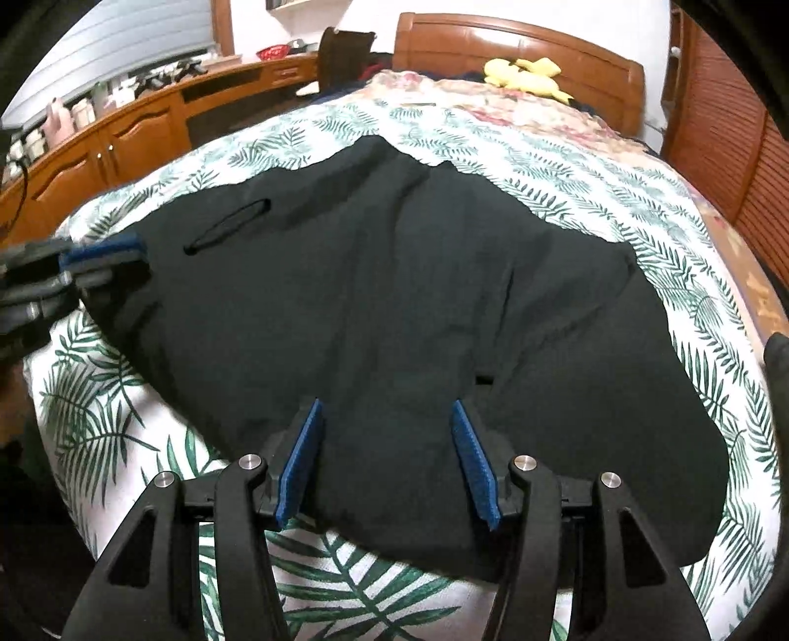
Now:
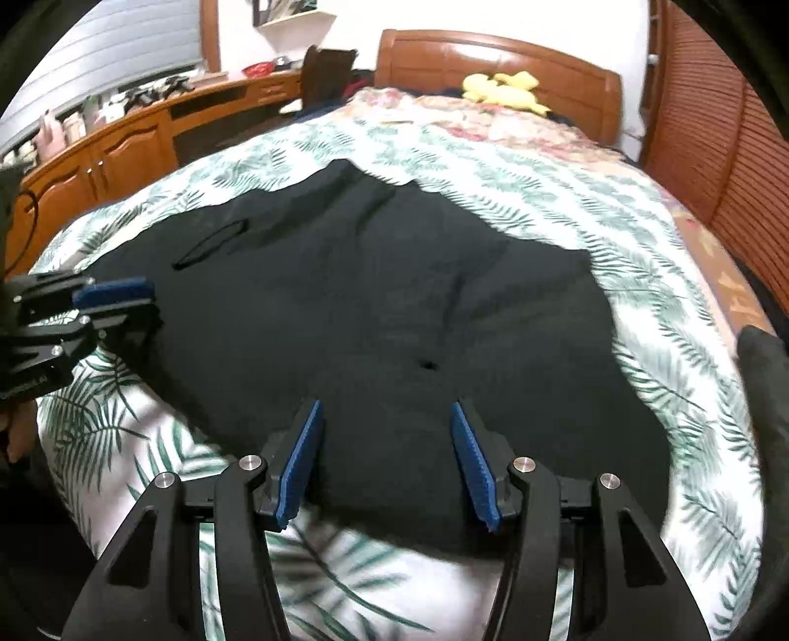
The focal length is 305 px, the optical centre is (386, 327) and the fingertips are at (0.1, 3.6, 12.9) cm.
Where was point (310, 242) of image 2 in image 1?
[339, 224]
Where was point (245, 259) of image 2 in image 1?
[266, 242]
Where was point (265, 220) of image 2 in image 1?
[287, 199]
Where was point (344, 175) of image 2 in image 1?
[376, 151]
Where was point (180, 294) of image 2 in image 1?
[189, 280]
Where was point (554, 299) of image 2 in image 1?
[593, 294]
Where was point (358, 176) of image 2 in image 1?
[391, 153]
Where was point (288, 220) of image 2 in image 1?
[313, 200]
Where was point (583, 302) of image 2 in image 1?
[623, 298]
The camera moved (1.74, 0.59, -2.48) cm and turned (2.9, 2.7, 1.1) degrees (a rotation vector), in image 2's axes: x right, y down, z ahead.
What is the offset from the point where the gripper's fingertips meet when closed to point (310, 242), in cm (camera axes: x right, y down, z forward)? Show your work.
In image 1: (339, 224)
Lens distortion: too large to triangulate
Estimated depth ≈ 23.3 cm
Right of the camera ≈ -6.1 cm
Down from the camera ≈ -6.9 cm
From the fingertips = (right, down, depth) - fingertips = (-6.1, -6.9, 23.3) - (0.1, 3.6, 12.9) = (-6.2, -10.5, 10.4) cm
Is that point where the fingertips would close? no
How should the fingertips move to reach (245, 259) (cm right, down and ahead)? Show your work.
In image 1: (266, 242)
Lens distortion: small
Without the rotation = (266, 242) rotated by (-2.9, -2.7, -1.1) degrees = (249, 259)
Parallax in x = 249 - 245 = 4 px, too small to triangulate
Estimated depth ≈ 21.5 cm
Right of the camera ≈ -10.9 cm
Down from the camera ≈ -5.3 cm
From the fingertips = (right, down, depth) - fingertips = (-10.9, -5.3, 21.5) - (0.1, 3.6, 12.9) = (-11.0, -8.9, 8.6) cm
Is that point where the fingertips would close? no
